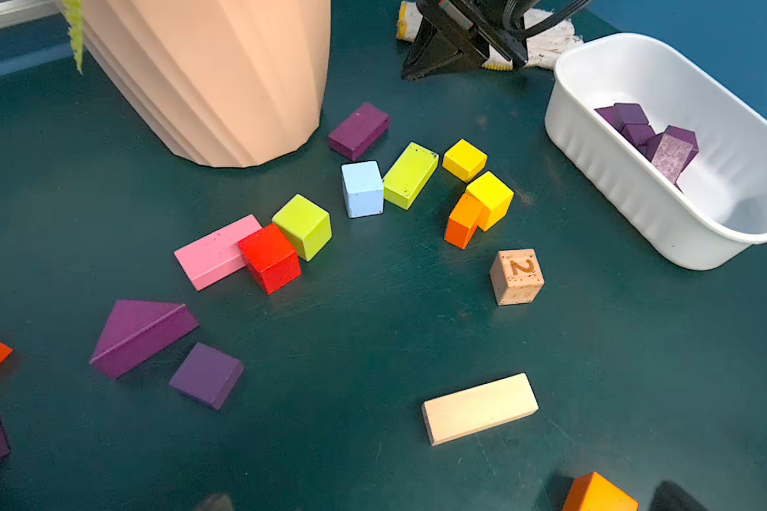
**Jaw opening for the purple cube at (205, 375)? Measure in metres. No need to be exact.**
roughly 0.03 metres

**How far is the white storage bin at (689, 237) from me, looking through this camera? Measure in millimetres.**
342 millimetres from the camera.

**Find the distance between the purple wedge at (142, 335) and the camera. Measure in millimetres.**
I'd estimate 253 millimetres.

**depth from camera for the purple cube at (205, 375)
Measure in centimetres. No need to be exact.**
The camera is 25 centimetres from the purple cube at (205, 375).

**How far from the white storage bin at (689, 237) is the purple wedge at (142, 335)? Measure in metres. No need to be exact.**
approx 0.40 metres

